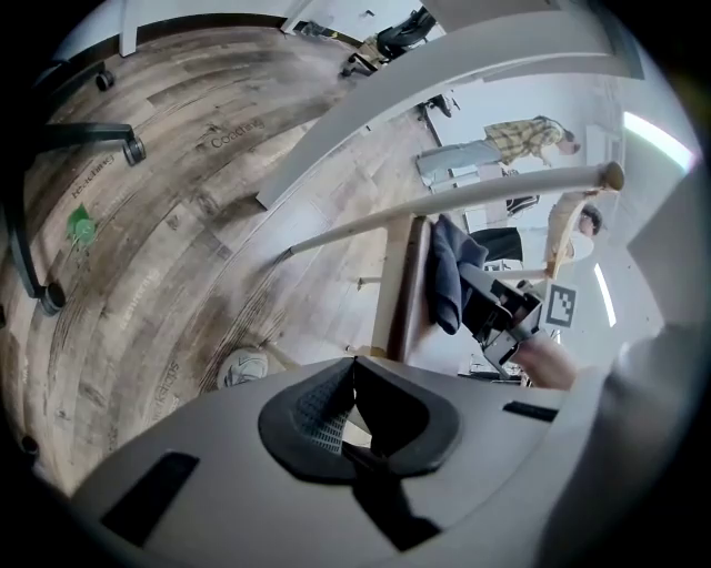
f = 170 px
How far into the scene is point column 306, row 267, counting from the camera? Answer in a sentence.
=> Point column 306, row 267 has a depth from the camera of 54.1 cm.
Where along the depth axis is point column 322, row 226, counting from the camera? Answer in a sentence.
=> From the viewpoint of this photo, point column 322, row 226 is 59.2 cm away.
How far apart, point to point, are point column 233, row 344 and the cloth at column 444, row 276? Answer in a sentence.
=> The distance from point column 233, row 344 to the cloth at column 444, row 276 is 49.5 cm.
